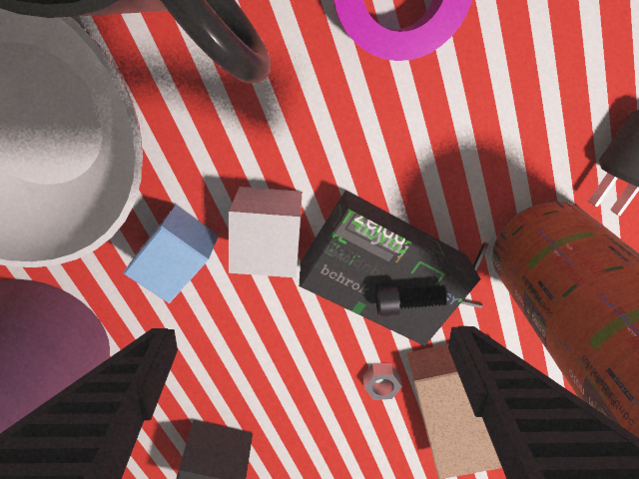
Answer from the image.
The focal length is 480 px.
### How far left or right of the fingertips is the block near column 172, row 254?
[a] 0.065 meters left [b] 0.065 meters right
a

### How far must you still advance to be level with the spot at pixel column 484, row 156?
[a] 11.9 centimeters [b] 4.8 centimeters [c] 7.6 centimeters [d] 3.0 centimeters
a

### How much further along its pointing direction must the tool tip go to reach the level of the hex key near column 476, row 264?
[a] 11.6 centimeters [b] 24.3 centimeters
a

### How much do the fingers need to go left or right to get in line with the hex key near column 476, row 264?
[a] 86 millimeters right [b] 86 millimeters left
a

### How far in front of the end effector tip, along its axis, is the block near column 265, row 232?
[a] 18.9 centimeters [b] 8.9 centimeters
b

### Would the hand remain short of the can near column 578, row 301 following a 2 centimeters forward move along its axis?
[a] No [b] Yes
b

